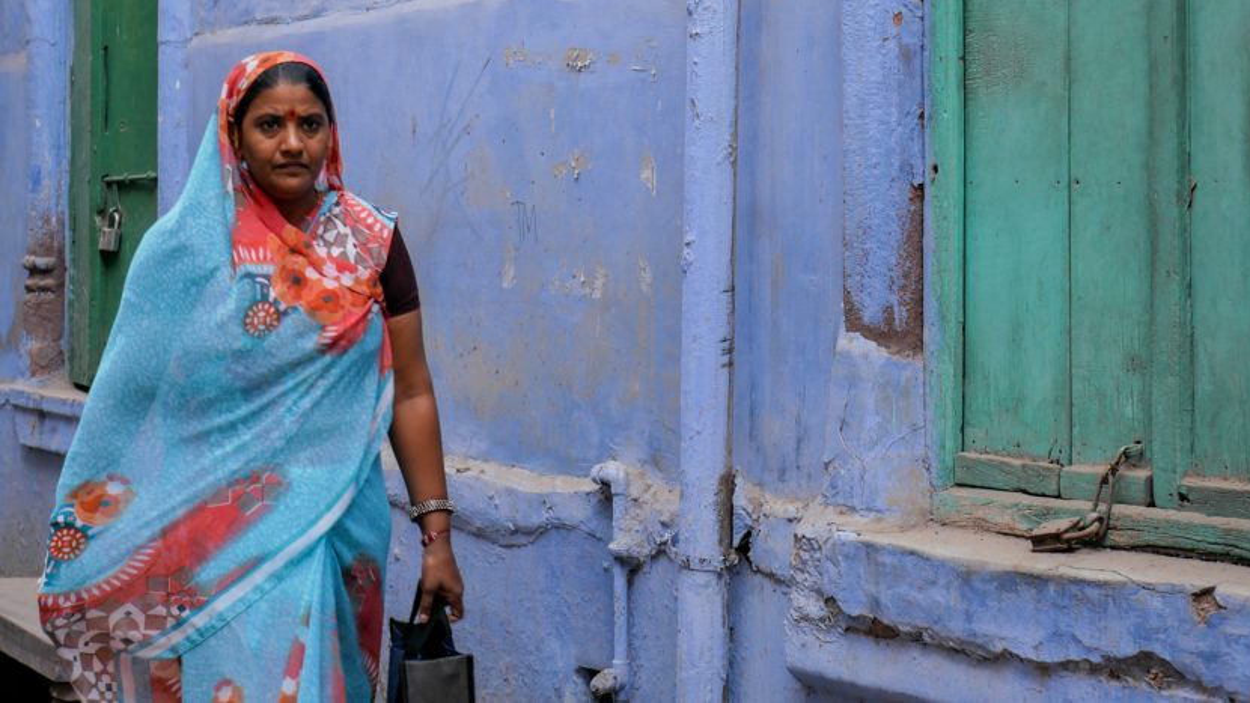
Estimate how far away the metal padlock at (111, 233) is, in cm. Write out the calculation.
Endpoints: (111, 207), (108, 254)
True size ≈ 17.7 cm
Size in pixels = sqrt((111 - 108)^2 + (254 - 207)^2) = 47 px
Focal length ≈ 1910 px
Distance from the camera = focal length * true size / size in pixels = 1910 * 17.7 / 47 = 719.3 cm
